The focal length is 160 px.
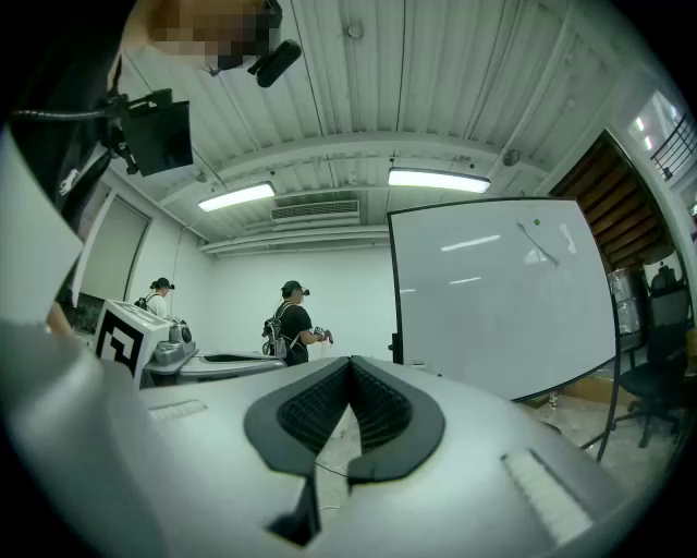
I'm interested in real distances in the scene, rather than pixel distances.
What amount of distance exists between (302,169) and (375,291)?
6.833 feet

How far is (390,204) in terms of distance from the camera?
236.3cm

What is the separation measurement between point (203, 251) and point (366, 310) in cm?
369.5

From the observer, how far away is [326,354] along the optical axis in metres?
2.551

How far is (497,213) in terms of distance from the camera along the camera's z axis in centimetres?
60.0

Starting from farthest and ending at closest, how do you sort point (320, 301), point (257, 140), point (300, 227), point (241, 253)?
point (241, 253) > point (320, 301) > point (300, 227) > point (257, 140)

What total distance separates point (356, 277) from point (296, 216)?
1.380 metres

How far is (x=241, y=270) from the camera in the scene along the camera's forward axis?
3.067 meters

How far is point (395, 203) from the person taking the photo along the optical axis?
7.669 feet

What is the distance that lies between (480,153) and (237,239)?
12.307 ft

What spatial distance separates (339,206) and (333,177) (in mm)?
406

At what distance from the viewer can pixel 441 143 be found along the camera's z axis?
3.872 ft

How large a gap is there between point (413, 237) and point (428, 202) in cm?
201.4

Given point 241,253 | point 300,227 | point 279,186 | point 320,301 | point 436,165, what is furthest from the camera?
point 241,253

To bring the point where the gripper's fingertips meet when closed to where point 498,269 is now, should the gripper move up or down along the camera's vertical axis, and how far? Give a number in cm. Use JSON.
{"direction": "up", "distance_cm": 8.2}

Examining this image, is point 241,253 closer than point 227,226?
No

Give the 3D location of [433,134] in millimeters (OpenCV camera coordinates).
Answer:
(826, -1411, 1222)

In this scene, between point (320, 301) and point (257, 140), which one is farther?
point (320, 301)

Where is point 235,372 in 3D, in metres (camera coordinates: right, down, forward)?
(-0.109, 0.090, 0.124)

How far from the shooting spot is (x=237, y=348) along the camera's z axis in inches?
105.68

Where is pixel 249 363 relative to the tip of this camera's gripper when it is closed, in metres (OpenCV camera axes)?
(-0.091, 0.031, 0.028)

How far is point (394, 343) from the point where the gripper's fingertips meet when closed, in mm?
576

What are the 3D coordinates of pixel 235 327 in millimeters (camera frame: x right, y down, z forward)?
(-2270, 1003, 2785)

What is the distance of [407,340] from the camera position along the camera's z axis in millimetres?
606

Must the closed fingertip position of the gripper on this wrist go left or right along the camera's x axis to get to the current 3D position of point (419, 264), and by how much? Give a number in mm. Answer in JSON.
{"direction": "right", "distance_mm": 304}

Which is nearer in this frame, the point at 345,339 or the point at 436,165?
the point at 436,165

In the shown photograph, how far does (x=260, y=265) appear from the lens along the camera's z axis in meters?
3.053
